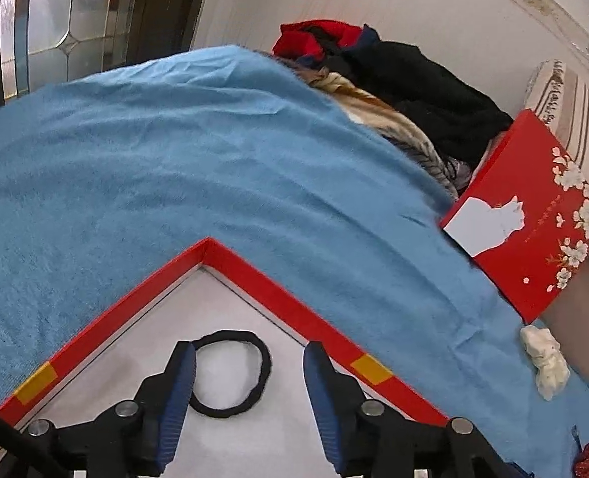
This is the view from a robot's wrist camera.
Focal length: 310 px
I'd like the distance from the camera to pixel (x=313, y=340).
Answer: 7.4 inches
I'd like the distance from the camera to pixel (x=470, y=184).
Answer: 14.9 inches
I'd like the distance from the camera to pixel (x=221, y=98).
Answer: 14.3 inches
